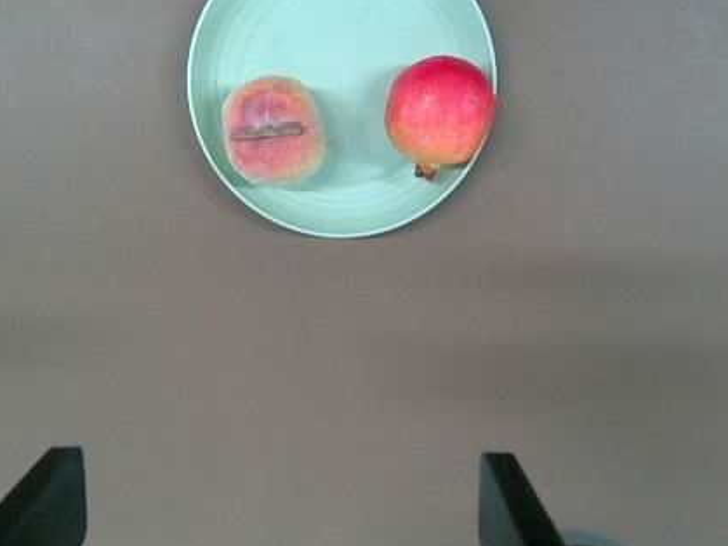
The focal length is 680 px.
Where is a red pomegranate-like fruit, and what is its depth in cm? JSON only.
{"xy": [442, 113], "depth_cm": 45.0}
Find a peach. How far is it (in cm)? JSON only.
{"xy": [275, 133], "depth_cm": 44.0}
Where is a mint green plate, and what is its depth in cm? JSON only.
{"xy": [325, 6], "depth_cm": 50.0}
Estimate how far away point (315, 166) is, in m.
0.463
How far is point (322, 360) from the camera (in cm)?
54.5
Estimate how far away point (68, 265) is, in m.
0.537
